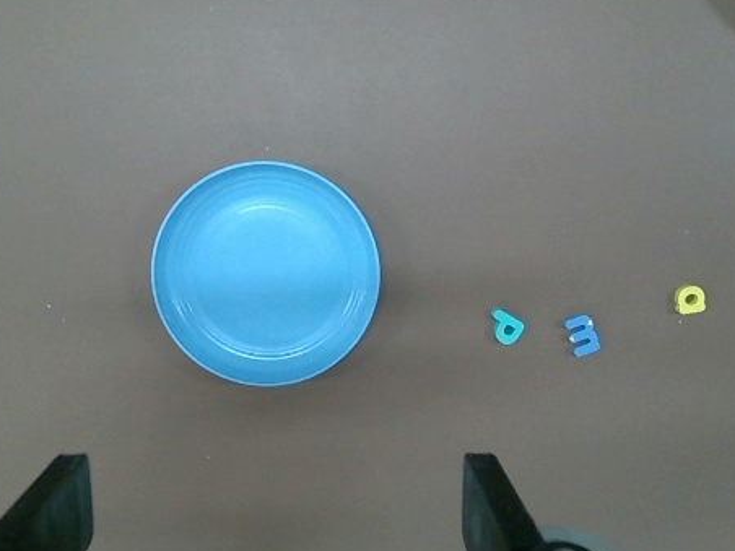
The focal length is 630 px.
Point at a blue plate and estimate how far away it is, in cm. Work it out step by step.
Pixel: (265, 259)
Endpoints: (152, 274), (379, 274)
Size in pixels = 379 − 152 = 227 px
True size ≈ 19.7 cm
Distance from the camera = focal length × true size ÷ size in pixels = 630 × 19.7 ÷ 227 = 54.7 cm
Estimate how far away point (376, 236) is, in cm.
56.5
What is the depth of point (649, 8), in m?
0.542
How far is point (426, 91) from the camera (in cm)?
55.1
